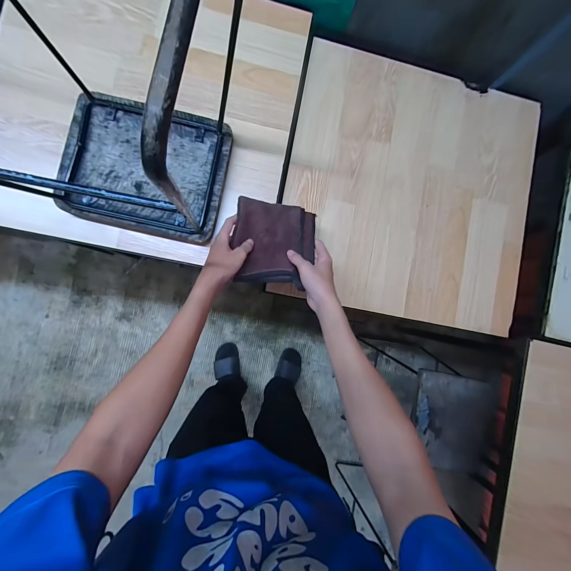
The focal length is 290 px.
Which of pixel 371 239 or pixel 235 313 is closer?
pixel 371 239

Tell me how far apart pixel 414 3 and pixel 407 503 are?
90.1cm

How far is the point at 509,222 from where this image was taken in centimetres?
69.0

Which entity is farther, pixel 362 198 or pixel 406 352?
pixel 406 352

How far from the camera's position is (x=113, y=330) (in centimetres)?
128.7

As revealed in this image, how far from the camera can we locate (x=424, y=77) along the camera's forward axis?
684 millimetres

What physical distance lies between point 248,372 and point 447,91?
4.016 ft

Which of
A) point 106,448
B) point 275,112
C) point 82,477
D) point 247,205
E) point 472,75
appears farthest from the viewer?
point 472,75

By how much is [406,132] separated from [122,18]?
65.6 centimetres

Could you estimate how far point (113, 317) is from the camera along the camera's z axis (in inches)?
50.55

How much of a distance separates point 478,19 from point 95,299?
156.6 cm

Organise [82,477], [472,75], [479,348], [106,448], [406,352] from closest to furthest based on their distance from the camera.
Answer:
[82,477]
[106,448]
[472,75]
[479,348]
[406,352]

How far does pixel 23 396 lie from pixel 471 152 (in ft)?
6.082

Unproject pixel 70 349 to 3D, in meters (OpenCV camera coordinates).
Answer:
(-0.944, 0.281, 1.269)

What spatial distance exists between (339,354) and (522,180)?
681 mm

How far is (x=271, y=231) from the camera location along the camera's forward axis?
0.556 m

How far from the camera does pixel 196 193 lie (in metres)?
0.567

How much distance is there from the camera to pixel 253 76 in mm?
613

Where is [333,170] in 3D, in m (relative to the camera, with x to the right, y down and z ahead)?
(0.110, -0.261, 0.657)

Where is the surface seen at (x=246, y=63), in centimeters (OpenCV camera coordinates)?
(-8.2, -47.1, 61.3)

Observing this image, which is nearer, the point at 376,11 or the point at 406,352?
the point at 376,11

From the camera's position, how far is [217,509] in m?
0.337

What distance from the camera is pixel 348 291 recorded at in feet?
2.150
